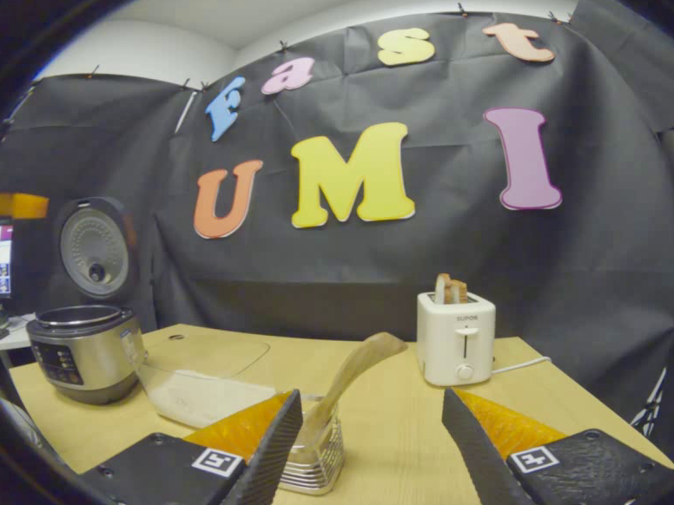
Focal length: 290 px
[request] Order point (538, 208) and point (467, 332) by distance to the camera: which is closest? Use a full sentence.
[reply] Checking point (538, 208) against point (467, 332), the one with less depth is point (467, 332).
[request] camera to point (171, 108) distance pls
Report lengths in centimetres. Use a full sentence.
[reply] Point (171, 108) appears at a camera distance of 115.7 centimetres.
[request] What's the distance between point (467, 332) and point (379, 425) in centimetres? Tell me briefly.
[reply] Straight-line distance, point (467, 332) to point (379, 425): 22.3 centimetres.
